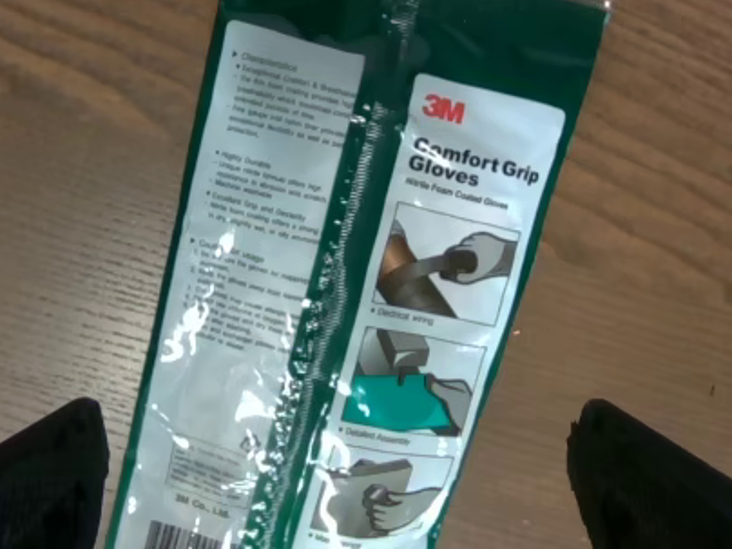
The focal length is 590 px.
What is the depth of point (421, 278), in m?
0.22
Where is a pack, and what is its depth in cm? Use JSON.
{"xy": [403, 51], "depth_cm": 21.2}
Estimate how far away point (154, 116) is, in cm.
21.9
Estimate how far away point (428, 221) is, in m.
0.22
